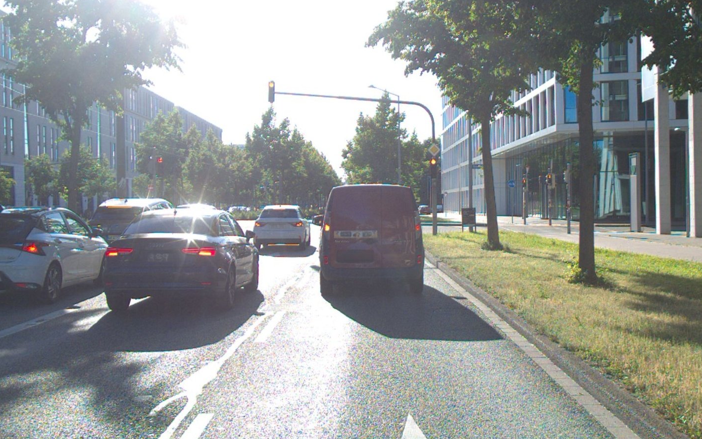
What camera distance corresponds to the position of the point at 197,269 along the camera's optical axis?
10.7 m

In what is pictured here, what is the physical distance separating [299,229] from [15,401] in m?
19.6

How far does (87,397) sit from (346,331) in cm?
367

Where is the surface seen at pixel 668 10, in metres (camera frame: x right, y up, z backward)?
(5.40, 3.40, -13.34)

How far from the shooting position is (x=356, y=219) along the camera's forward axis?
12.9 m

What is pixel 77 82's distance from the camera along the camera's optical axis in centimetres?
2210

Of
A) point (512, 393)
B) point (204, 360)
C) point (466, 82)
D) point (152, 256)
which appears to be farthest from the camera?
point (466, 82)

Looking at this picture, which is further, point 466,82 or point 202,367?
point 466,82

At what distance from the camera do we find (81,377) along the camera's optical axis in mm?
7331

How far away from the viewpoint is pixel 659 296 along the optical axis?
1175cm

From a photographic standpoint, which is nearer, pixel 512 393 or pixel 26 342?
pixel 512 393

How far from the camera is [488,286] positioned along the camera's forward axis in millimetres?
13485

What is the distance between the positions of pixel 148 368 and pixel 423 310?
4.59 meters

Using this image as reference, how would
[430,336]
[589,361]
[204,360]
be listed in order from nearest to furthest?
1. [589,361]
2. [204,360]
3. [430,336]

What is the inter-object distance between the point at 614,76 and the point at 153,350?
55.0 m

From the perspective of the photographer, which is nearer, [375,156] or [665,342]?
[665,342]

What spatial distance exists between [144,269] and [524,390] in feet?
19.1

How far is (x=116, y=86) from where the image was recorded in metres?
22.7

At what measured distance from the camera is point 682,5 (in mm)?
12733

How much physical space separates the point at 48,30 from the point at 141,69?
3.70 meters

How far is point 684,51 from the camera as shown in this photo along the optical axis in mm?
12301

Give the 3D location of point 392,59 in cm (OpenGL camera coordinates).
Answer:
(133, 487, -2542)

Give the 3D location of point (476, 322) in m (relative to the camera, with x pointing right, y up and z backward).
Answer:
(1.62, -1.27, -10.31)
